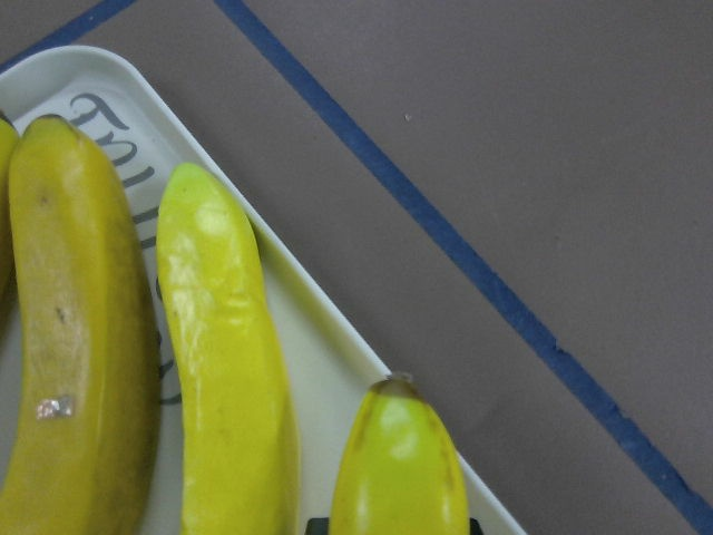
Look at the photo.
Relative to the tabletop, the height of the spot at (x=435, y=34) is 0.0 cm.
